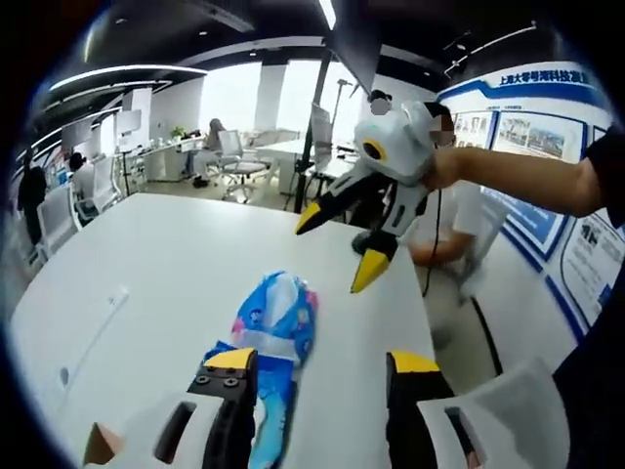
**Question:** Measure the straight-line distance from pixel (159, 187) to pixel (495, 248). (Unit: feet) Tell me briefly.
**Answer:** 14.9 feet

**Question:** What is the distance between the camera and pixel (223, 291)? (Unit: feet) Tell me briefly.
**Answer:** 1.1 feet or so.

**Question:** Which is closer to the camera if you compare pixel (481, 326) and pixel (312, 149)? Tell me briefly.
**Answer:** Pixel (312, 149).

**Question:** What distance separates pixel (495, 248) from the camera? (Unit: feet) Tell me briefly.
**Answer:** Around 4.2 feet.

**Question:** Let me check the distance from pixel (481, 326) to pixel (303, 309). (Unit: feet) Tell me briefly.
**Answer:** About 5.7 feet.

